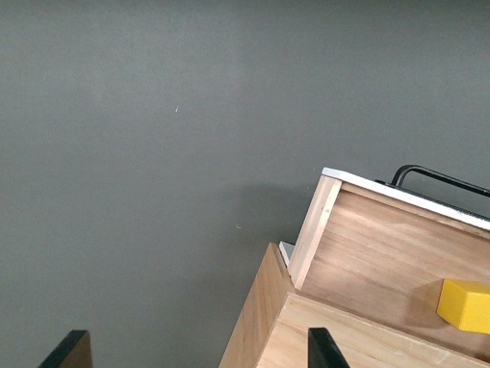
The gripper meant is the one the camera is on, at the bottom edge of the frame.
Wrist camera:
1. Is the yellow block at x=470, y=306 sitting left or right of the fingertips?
Right.
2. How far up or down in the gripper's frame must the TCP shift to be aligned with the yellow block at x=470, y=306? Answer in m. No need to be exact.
0.07 metres down.
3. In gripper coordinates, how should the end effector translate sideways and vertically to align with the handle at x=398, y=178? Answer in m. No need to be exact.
0.21 metres right, 0.08 metres up.
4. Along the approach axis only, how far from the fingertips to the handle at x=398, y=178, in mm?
278 millimetres.
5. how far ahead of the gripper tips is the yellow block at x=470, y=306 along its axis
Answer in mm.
263 millimetres.
